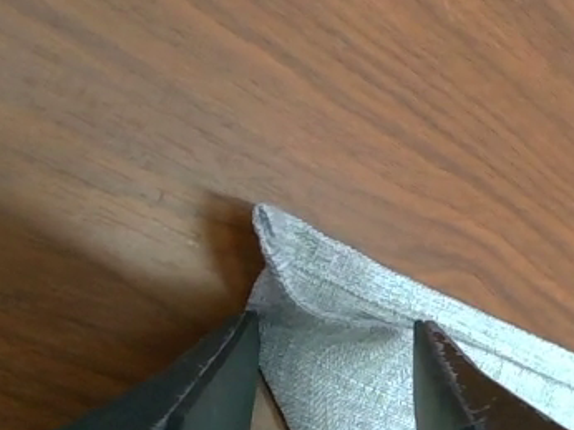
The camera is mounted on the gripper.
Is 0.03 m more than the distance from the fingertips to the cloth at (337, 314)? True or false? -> True.
